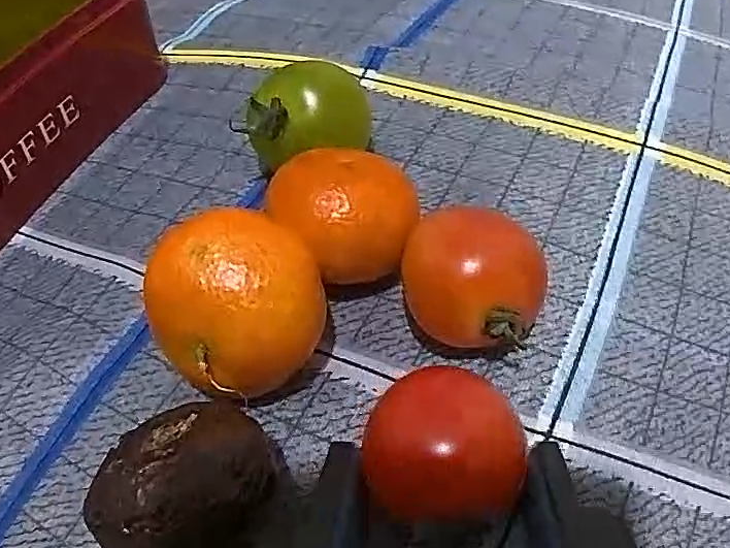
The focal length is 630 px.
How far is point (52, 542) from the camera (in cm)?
11.5
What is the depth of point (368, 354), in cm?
14.8
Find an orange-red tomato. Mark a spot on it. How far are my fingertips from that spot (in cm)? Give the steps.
Where the fingertips would meet: at (445, 473), depth ≈ 12.9 cm
Orange-red tomato: at (474, 276), depth ≈ 13.1 cm
Ahead = object depth - fingertip depth = 13.1 - 12.9 = 0.2 cm
Right of the fingertips ≈ 0.6 cm
Down from the fingertips ≈ -4.1 cm
Distance = √(ahead² + right² + down²) = √(0.2² + 0.6² + (-4.1)²) = 4.1 cm
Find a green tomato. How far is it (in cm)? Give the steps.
Position in the image: (309, 116)
Opposite edges: (239, 130), (367, 95)
Size in pixels = √((367 - 239)² + (130 - 95)²) = 133 px
Physical size ≈ 3.7 cm
Distance = focal length · physical size / size in pixels = 630 · 3.7 / 133 = 17.5 cm
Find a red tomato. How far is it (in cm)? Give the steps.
Position in the image: (443, 443)
Opposite edges: (361, 444), (527, 444)
Size in pixels = 527 - 361 = 166 px
Physical size ≈ 2.9 cm
Distance = focal length · physical size / size in pixels = 630 · 2.9 / 166 = 11.0 cm
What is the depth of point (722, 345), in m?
0.148
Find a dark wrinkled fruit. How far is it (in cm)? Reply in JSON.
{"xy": [184, 487], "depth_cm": 9.9}
